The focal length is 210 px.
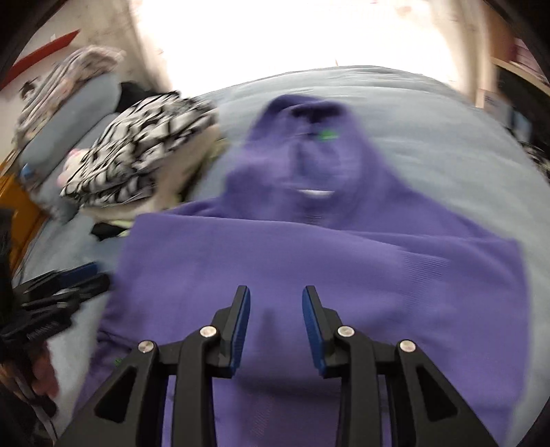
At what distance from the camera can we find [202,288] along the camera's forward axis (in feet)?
0.622

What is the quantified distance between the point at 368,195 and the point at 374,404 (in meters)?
0.218

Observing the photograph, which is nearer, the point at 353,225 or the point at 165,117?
the point at 353,225

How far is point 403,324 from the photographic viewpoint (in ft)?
0.445

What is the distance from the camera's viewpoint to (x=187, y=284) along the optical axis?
0.196m

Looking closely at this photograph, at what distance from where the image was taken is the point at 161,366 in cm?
6.2

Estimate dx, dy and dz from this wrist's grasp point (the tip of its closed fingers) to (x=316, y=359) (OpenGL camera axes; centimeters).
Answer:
(1.5, -1.3, 5.4)

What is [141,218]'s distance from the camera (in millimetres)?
258

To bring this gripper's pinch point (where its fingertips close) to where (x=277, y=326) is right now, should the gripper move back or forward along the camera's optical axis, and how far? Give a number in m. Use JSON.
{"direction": "forward", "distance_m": 0.023}

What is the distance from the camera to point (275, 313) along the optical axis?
0.524 ft

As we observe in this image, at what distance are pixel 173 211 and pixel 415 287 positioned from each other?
31.4 cm

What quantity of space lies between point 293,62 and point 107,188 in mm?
1067

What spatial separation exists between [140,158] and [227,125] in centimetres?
31.5

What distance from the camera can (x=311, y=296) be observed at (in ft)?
0.347

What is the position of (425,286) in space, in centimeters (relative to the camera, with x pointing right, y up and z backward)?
(13.1, -4.3, -15.0)

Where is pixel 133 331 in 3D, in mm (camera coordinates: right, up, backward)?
(-156, -102, -175)

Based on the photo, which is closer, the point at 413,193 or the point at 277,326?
the point at 277,326

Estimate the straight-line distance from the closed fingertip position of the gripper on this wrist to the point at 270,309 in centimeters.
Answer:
4.0

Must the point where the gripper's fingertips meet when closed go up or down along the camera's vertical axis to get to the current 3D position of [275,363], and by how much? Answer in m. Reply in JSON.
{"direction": "down", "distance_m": 0.055}

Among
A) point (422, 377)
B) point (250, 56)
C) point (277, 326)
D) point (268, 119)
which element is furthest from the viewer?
point (250, 56)

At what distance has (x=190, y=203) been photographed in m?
0.286

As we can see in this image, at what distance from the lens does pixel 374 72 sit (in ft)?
2.011

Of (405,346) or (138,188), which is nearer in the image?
(405,346)

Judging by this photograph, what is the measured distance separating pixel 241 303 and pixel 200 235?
14.3cm

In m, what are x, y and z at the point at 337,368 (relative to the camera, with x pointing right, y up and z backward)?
(0.022, -0.048, -0.065)

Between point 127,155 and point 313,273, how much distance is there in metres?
0.293

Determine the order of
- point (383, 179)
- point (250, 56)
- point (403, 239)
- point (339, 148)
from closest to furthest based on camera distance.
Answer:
point (403, 239) → point (383, 179) → point (339, 148) → point (250, 56)
